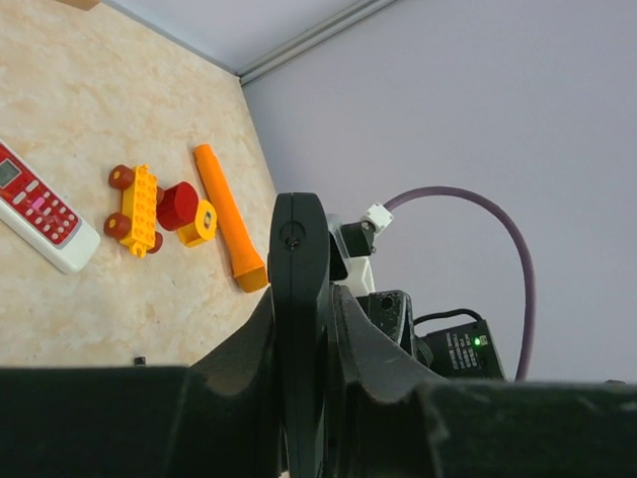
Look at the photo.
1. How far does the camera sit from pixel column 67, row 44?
Around 50.4 centimeters.
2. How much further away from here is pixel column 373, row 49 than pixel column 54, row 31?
Around 37.4 centimeters.
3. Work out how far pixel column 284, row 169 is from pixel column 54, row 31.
Around 51.3 centimeters.
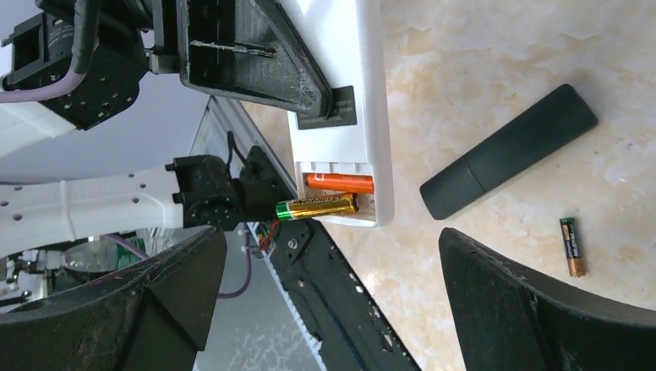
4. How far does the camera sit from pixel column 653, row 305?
Around 22.7 centimeters.
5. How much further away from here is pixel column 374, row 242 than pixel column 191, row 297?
Around 29.1 centimeters.
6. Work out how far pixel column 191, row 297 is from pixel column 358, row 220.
Around 8.5 centimeters.
